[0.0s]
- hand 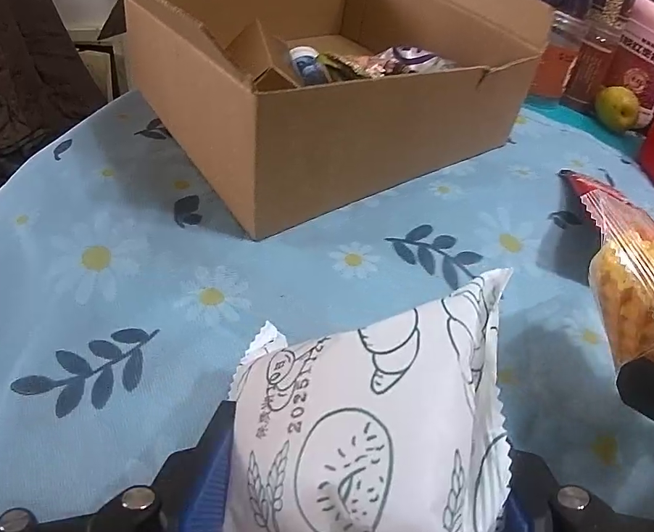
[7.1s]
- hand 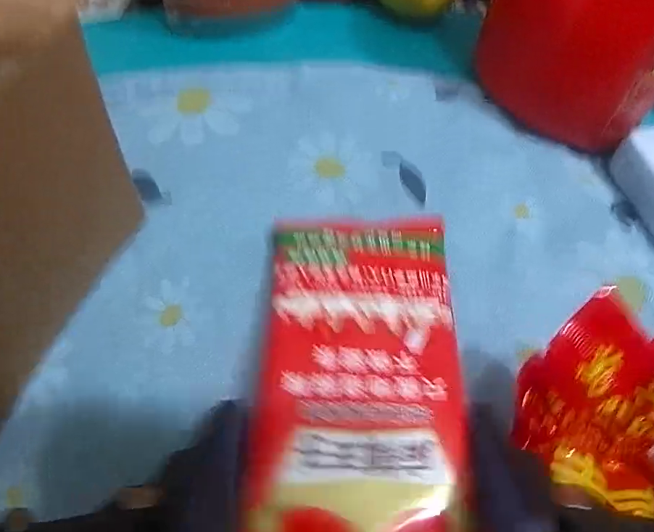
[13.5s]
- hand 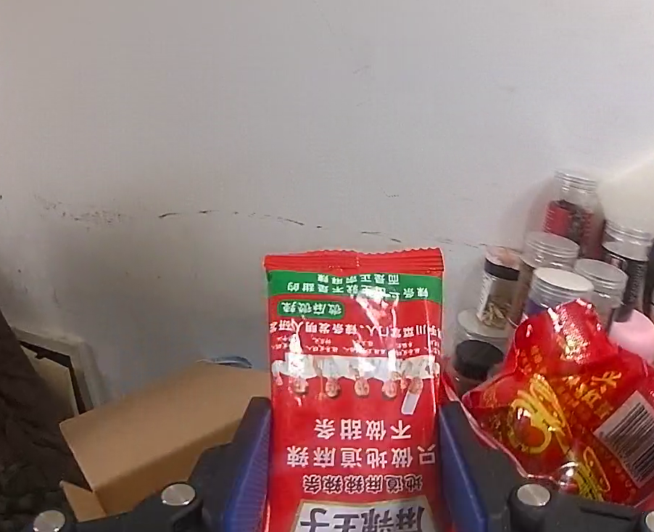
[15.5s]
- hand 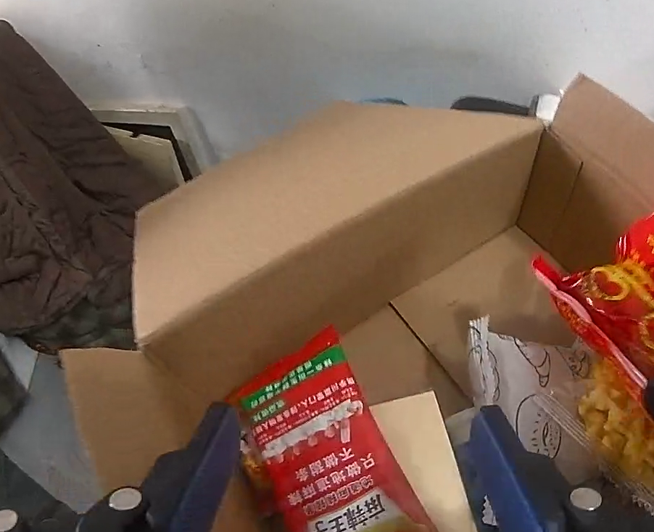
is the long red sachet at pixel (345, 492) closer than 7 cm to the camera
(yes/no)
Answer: no
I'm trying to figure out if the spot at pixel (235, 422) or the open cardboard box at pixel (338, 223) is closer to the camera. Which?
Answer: spot at pixel (235, 422)
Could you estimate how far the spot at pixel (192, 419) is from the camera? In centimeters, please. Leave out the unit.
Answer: 17.2
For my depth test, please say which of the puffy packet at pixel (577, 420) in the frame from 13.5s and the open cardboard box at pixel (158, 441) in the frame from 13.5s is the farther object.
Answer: open cardboard box
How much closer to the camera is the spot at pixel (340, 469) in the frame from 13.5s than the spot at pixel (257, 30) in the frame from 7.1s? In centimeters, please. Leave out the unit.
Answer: 11.7
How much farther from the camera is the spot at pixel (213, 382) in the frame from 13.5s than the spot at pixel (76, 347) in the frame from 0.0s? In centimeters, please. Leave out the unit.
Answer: 31.1
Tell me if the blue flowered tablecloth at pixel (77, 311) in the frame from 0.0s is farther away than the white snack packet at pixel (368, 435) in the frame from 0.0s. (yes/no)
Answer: yes
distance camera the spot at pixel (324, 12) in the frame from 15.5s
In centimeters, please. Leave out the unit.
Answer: 44.8
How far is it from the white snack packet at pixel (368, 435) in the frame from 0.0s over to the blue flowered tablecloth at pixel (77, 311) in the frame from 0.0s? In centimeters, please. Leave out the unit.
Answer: 16.1
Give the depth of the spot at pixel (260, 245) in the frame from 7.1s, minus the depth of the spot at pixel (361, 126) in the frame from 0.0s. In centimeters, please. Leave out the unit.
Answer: -6.4
